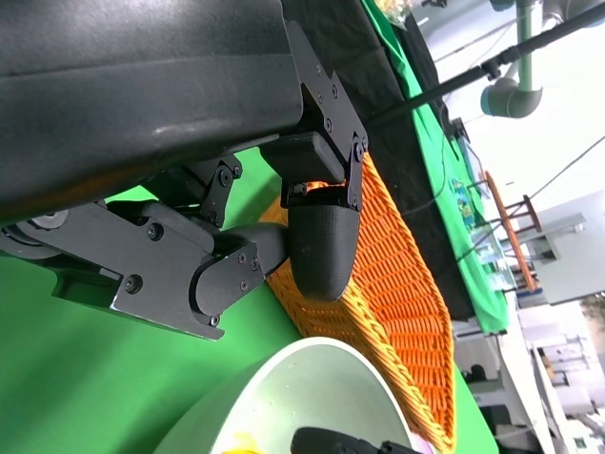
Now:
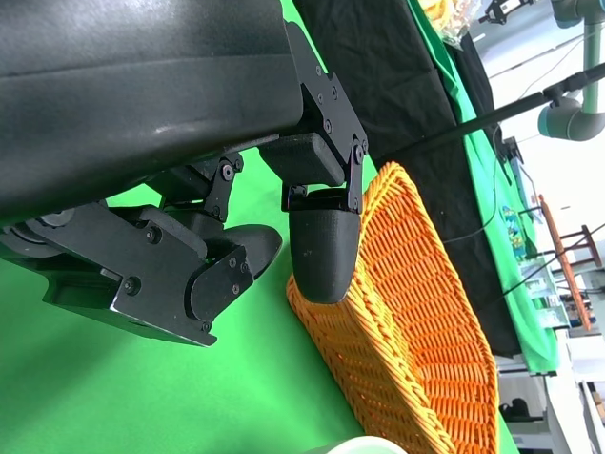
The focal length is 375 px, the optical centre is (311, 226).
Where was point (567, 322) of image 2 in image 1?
[514, 284]
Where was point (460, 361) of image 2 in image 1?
[417, 315]
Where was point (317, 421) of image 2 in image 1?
hidden
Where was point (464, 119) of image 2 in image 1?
[411, 95]
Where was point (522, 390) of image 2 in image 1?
[479, 354]
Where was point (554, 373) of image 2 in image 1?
[505, 331]
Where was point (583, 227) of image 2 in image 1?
[524, 197]
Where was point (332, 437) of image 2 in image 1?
hidden
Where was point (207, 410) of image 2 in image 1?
[177, 357]
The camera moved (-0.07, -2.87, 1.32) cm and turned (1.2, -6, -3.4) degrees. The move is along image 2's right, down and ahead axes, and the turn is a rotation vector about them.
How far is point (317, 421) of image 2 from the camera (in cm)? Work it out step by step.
In image 1: hidden, so can't triangulate
Depth by eye ≈ 29.2 cm
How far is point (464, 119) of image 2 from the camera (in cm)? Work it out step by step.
In image 1: (411, 95)
Lens distortion: small
With the camera's turn undone = (411, 95) rotated by (-1.2, 6, 3.4) degrees = (461, 107)
Parallax in y = 107 − 119 = -12 px
Pixels from centre = 107 − 226 = -119 px
Depth = (focal length × move down − pixels from centre × move ahead) ÷ parallax = (375 × (-2.87) − (-119) × 1.32) ÷ (-12) = (-1076.25 − (-157.08)) ÷ (-12) = -919.17 ÷ (-12) = 76.6 cm
